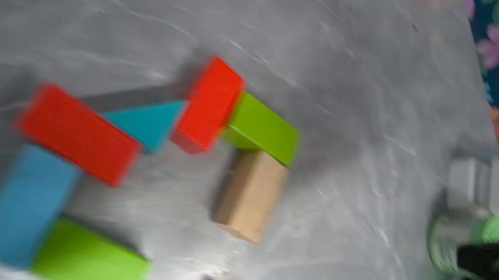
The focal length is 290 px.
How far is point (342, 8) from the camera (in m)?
0.300
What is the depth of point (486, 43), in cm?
45.6
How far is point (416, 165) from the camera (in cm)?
33.8
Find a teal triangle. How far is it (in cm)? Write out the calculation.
Location: (148, 123)
Opposite edges: (143, 106), (151, 153)
Size in the image = √((151 − 143)² + (153 − 106)²) = 48 px
Real size ≈ 2.8 cm
Distance = focal length × real size / size in the image = 290 × 2.8 / 48 = 16.9 cm
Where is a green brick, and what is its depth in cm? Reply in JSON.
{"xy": [80, 259], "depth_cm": 15.8}
